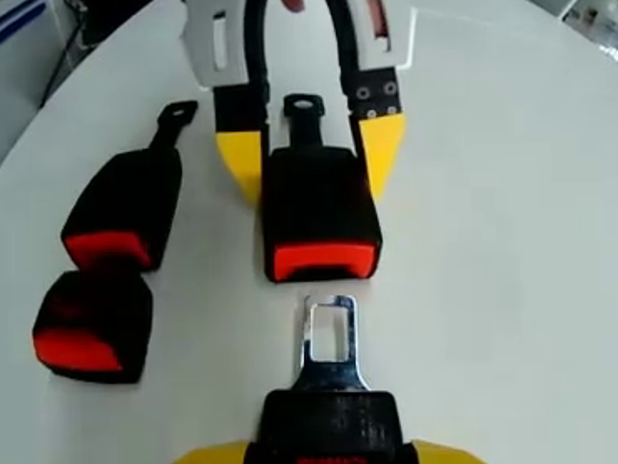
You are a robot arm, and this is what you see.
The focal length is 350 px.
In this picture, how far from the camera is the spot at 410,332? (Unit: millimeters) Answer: 149
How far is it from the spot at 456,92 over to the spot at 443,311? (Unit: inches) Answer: 9.2
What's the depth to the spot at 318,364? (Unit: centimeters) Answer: 13.1
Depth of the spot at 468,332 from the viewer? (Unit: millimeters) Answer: 149
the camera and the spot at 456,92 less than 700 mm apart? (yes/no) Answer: Yes
